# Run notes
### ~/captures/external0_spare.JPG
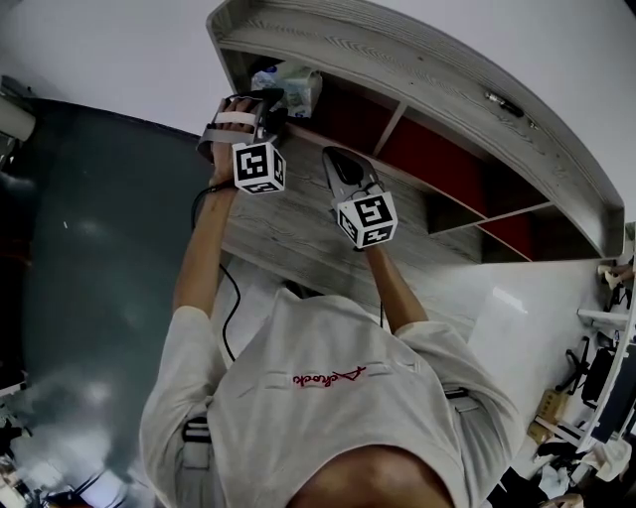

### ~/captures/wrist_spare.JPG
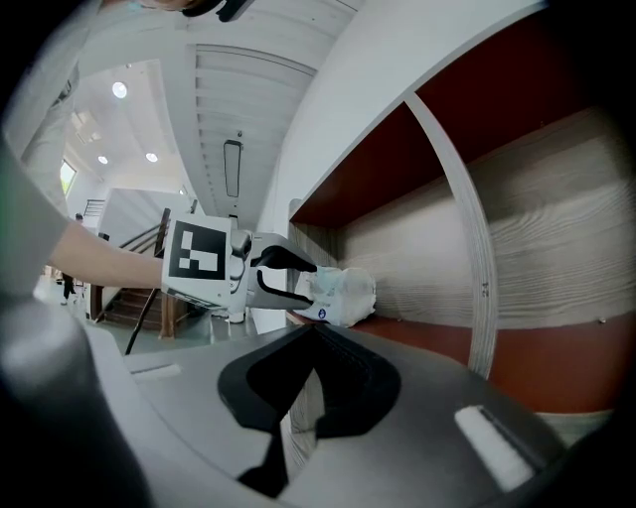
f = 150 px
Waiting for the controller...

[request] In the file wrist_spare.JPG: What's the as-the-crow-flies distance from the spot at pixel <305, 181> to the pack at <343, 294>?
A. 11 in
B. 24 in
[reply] B
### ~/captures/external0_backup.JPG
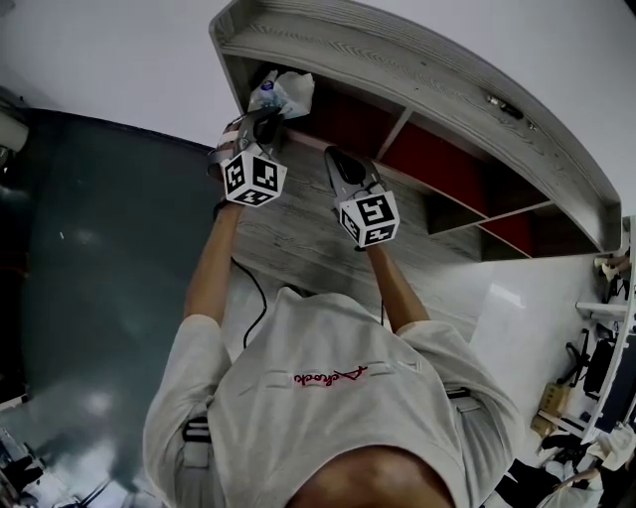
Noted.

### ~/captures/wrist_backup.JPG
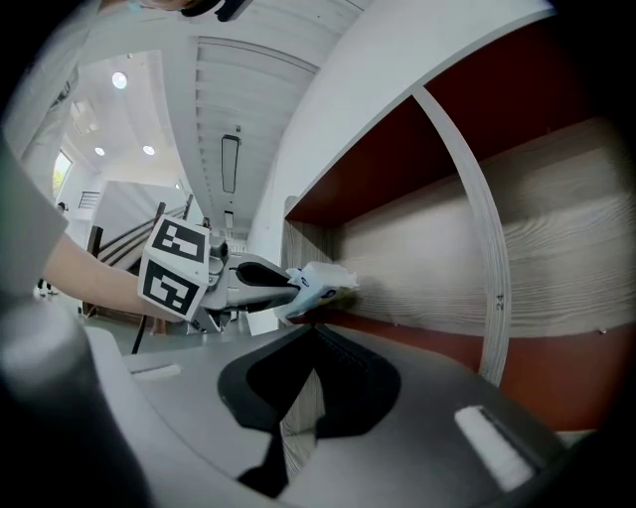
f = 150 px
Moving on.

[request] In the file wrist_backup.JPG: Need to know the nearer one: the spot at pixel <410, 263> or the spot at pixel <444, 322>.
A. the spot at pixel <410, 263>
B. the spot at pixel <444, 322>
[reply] B
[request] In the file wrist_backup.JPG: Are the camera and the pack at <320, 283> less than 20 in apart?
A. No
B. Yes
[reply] B
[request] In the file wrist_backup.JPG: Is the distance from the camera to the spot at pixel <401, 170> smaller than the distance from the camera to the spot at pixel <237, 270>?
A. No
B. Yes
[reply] B
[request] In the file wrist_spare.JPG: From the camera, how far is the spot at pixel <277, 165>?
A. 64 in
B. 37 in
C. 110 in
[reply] A
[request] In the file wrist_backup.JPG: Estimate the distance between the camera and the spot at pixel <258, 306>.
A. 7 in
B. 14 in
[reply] A
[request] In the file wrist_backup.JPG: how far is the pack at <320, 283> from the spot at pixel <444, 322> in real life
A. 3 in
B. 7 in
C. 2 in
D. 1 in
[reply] B
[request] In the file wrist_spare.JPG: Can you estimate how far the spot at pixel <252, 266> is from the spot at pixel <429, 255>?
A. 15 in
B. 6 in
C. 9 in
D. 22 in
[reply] C
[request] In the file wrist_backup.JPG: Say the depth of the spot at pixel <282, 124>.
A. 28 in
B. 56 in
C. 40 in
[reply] B
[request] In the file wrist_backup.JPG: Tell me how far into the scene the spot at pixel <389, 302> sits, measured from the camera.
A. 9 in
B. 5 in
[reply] A
